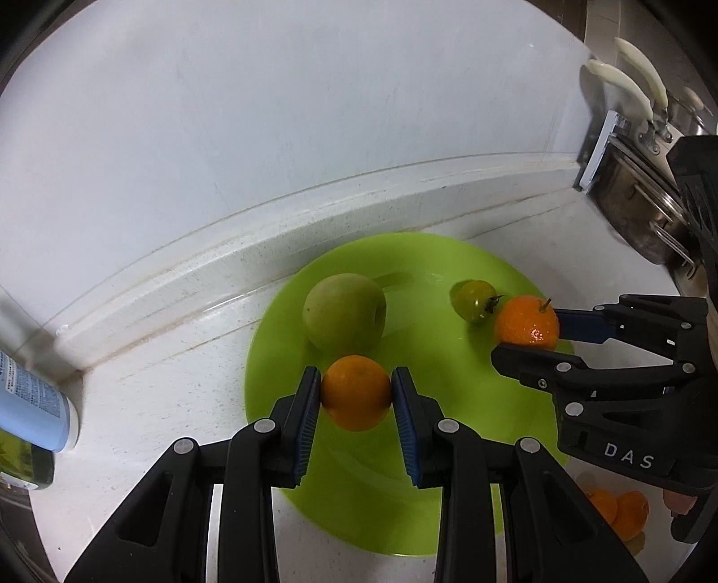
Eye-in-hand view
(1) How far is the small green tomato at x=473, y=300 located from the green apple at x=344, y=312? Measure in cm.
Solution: 8.9 cm
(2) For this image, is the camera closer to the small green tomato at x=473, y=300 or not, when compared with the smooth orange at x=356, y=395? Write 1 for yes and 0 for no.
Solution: 0
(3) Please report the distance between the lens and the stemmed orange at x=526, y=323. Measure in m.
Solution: 0.124 m
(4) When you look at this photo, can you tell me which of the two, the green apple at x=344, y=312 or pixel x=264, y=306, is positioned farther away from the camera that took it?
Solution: Pixel x=264, y=306
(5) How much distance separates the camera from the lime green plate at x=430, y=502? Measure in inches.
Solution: 4.7 in
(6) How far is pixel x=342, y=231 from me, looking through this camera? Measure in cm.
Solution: 21.2 cm
